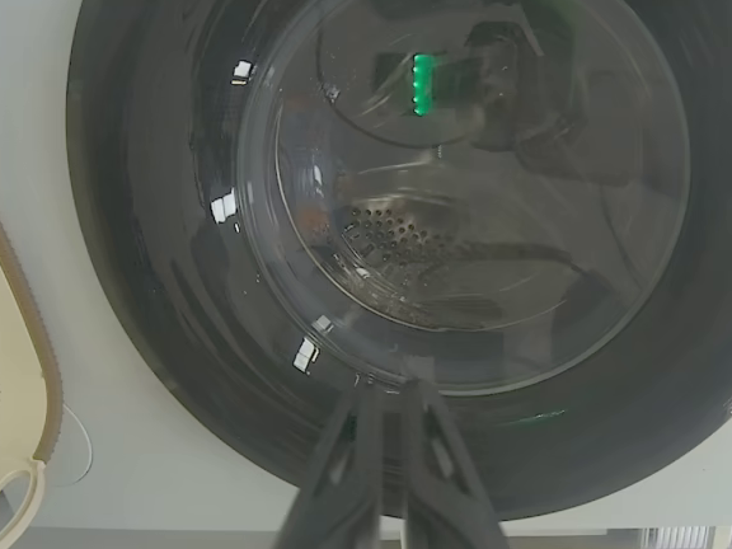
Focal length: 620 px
Give me the range from the camera to pixel column 719, row 149. A rough figure will do.
37 cm
From where this photo was taken, how far away is pixel column 529, row 99? A rough figure will do.
42 cm
what depth is pixel column 646, row 142 at
A rough figure will do.
41 cm
Please compare pixel column 662, row 268 and pixel column 56, row 435 and say which is nearer to the camera.
pixel column 662, row 268
How far from the camera would you say pixel column 111, row 294 is? A rough figure will do.
44 cm
What depth does the camera see pixel column 262, row 290 at? A rough figure will do.
46 cm
